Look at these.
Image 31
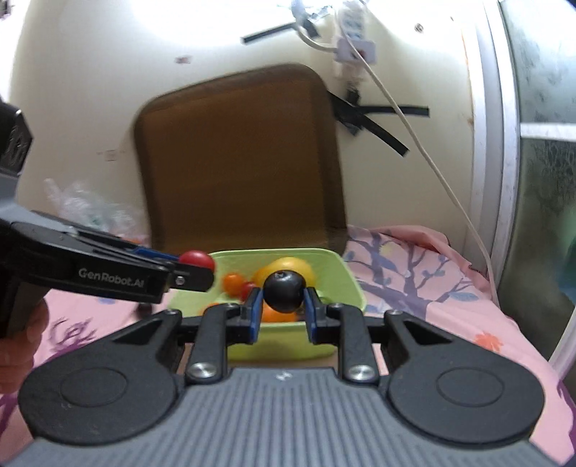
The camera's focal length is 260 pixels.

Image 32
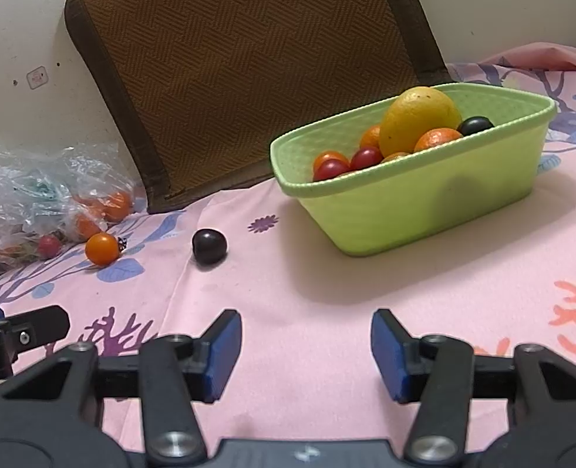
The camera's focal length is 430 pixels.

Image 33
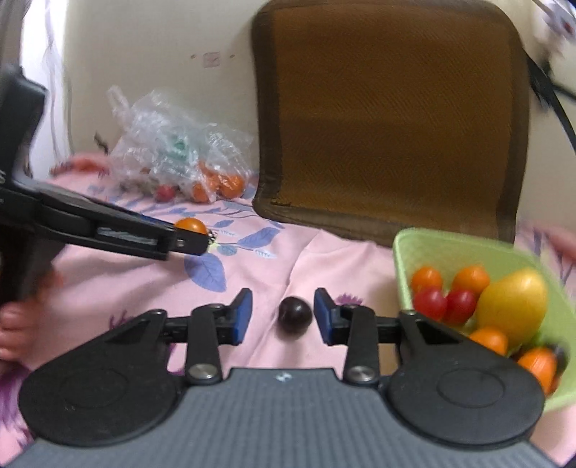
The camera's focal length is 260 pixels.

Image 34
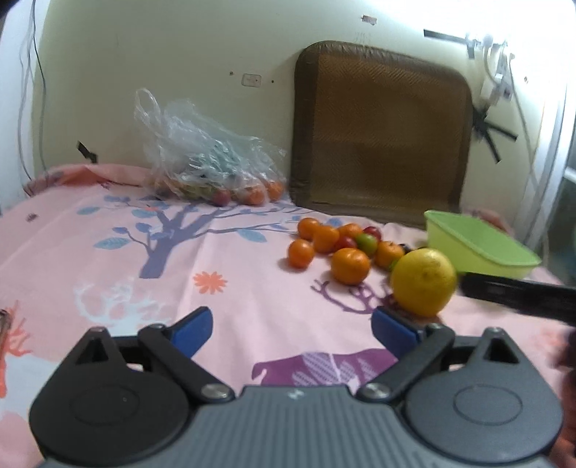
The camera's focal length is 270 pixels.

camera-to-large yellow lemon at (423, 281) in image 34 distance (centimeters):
20.8
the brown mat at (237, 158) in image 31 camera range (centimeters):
44.5
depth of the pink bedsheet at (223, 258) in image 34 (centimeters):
27.8
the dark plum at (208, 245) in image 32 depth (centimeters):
29.7
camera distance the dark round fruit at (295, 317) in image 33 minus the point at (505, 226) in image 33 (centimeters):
-10.3
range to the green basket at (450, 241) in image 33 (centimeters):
20.2
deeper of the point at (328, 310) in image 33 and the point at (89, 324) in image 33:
point at (89, 324) in image 33
